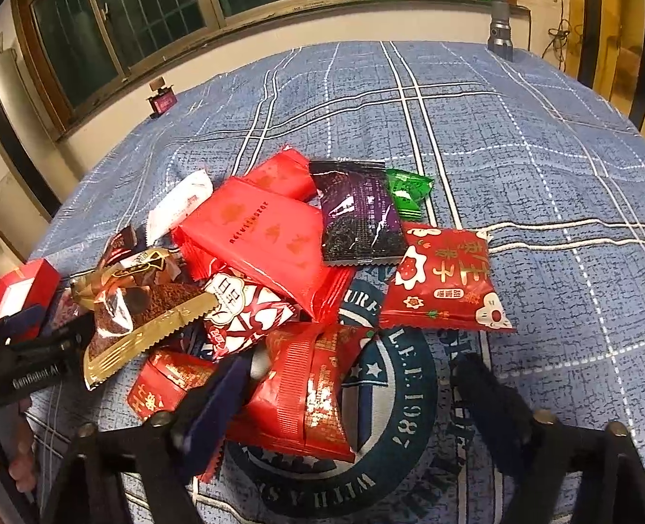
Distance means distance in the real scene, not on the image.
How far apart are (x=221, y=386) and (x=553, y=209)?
20.0 centimetres

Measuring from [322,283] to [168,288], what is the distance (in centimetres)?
7.9

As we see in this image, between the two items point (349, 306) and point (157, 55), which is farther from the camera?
point (157, 55)

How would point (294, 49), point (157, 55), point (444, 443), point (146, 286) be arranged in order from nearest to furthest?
point (444, 443) → point (146, 286) → point (294, 49) → point (157, 55)

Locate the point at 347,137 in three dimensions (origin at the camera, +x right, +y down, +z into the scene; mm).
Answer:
(19, -103, 229)

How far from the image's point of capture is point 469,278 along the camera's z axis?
0.109m

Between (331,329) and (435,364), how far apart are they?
0.047m

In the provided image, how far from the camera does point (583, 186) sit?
0.144m

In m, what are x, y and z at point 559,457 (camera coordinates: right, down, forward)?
(0.054, 0.045, 0.040)

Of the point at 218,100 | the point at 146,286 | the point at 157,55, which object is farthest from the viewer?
the point at 157,55

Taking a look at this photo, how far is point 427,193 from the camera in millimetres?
176

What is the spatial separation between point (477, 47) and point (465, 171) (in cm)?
32.6

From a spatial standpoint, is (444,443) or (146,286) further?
(146,286)

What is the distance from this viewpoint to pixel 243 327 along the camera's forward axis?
0.435 ft

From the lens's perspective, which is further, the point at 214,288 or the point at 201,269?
the point at 201,269

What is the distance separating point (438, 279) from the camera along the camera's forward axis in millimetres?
116

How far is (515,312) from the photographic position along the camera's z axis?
4.59 inches

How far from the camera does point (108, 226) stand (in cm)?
26.8

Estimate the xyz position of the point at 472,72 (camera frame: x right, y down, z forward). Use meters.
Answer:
(0.147, -0.197, 0.229)

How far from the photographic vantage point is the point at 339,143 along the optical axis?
0.758ft

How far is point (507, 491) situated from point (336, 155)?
0.239m

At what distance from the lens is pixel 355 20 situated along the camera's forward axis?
90.8cm

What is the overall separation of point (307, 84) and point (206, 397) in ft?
0.990
